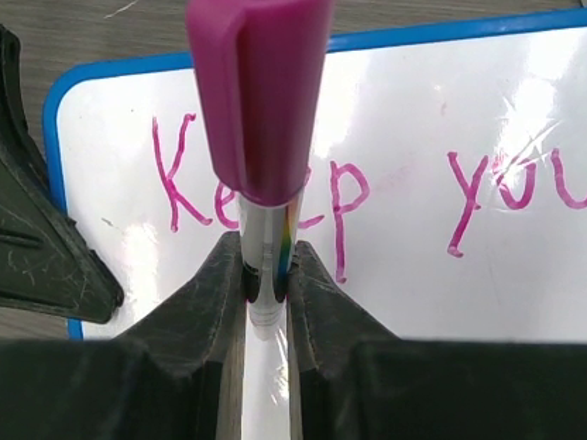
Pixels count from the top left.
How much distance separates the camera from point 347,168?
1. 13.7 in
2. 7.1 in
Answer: 2
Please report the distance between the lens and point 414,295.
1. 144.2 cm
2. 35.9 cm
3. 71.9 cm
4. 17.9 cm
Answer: 4
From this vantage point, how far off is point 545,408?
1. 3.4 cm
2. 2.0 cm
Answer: 1
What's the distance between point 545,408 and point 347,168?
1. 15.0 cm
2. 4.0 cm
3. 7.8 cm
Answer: 1
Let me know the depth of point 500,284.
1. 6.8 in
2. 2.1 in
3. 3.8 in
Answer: 1
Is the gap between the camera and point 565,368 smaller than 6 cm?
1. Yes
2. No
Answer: 1
